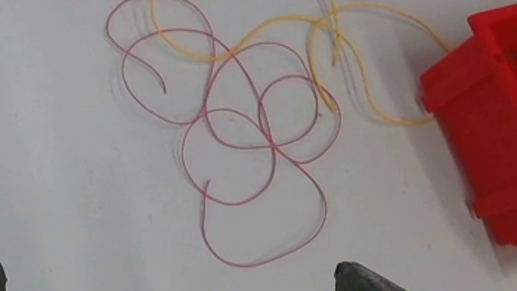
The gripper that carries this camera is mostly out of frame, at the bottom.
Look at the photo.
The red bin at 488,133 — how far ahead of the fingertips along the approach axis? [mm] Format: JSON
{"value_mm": 220}
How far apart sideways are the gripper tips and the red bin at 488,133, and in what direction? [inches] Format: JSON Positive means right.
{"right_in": 8.9}
